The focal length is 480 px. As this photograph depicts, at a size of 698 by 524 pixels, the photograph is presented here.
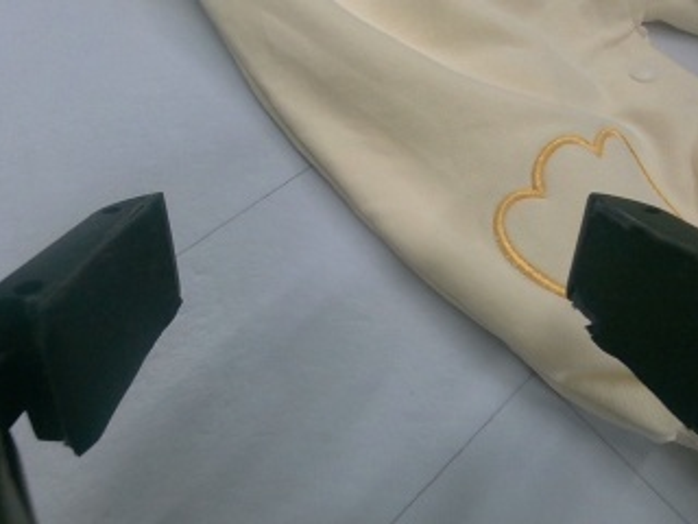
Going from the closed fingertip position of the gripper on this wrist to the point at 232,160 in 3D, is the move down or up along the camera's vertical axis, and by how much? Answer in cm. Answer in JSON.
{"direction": "up", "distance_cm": 2.9}

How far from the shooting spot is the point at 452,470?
0.121 metres

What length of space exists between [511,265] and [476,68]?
0.234ft

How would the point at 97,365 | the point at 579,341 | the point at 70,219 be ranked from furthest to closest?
the point at 70,219
the point at 579,341
the point at 97,365

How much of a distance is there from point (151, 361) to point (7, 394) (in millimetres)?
65

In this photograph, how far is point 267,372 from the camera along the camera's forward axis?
127 millimetres

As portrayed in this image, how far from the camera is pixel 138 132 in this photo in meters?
0.157

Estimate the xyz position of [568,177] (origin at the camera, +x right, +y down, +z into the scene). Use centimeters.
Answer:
(6.4, -2.5, 14.0)

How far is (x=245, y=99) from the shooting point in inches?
6.58

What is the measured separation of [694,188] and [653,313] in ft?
0.320

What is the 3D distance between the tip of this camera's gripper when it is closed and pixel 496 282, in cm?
4.4

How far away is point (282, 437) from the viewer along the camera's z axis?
121 mm

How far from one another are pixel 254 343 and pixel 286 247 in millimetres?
31

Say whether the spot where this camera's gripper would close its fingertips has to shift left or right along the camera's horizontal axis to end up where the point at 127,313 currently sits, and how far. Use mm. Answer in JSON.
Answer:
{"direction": "left", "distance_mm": 40}

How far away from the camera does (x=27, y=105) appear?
0.520 feet

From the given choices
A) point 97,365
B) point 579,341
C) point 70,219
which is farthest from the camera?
point 70,219

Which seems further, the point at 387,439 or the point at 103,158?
the point at 103,158

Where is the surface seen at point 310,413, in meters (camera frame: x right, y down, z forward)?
(-0.010, 0.040, 0.124)

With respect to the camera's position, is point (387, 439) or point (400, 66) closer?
point (387, 439)

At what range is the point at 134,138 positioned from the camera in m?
0.156

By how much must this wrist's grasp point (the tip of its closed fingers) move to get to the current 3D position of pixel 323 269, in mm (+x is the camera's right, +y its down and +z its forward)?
(-10, 7, 34)

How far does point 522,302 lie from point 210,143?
0.110 metres

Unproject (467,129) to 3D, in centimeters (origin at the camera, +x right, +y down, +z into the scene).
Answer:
(3.5, -3.9, 14.1)

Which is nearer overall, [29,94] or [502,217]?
[502,217]

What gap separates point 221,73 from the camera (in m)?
0.171

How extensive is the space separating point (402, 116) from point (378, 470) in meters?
0.100

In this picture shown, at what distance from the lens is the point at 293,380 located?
0.416 ft
